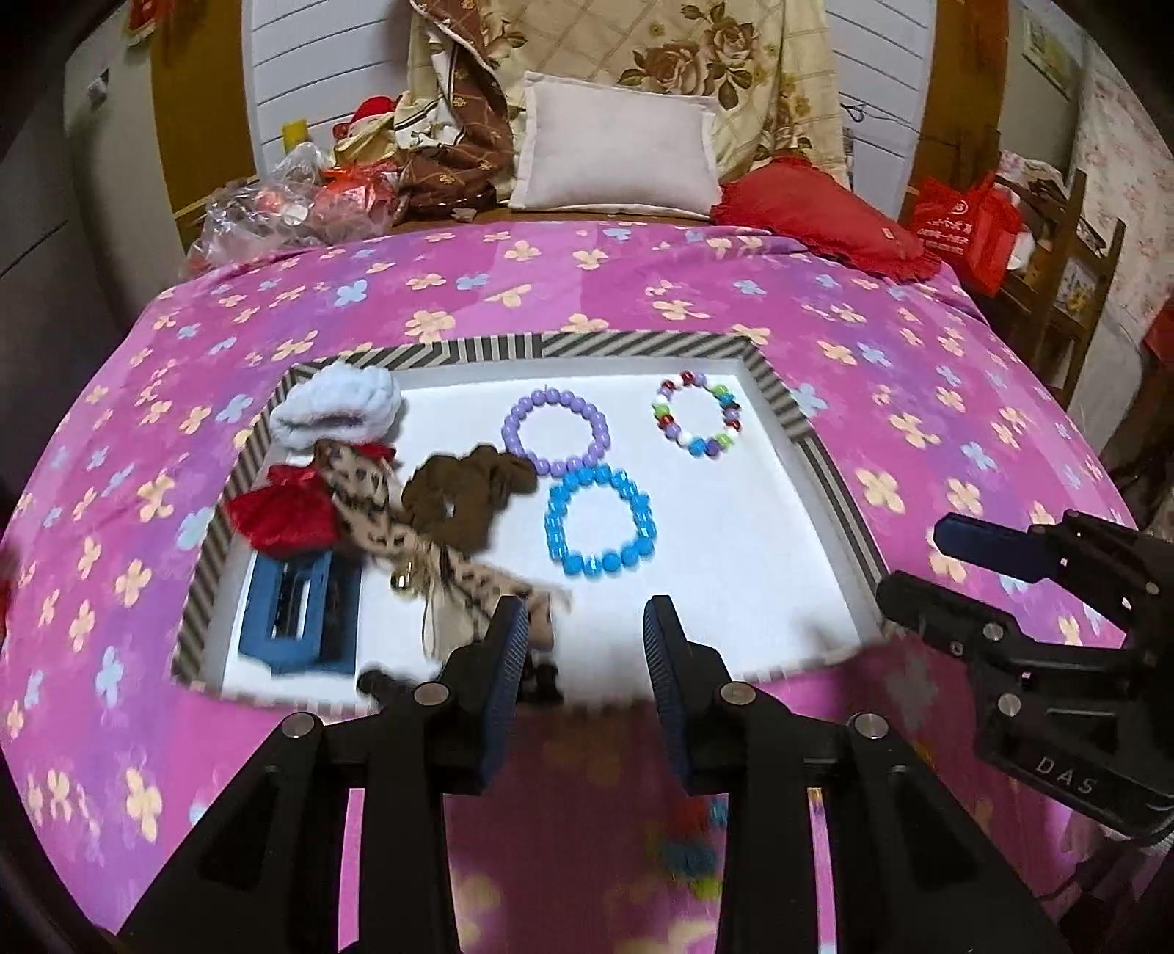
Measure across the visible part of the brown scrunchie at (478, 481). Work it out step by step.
Physical size ≈ 5.1 cm
Edges: (427, 536), (499, 452)
Size in the image = √((499 - 427)² + (536 - 452)²) = 111 px
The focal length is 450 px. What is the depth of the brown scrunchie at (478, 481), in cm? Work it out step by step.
Distance from the camera = focal length · physical size / size in the image = 450 · 5.1 / 111 = 20.7 cm
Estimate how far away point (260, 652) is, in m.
0.15
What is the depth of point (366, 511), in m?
0.19
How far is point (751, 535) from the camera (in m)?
0.23
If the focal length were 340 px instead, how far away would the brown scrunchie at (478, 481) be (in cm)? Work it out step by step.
Distance from the camera = focal length · physical size / size in the image = 340 · 5.1 / 111 = 15.6 cm
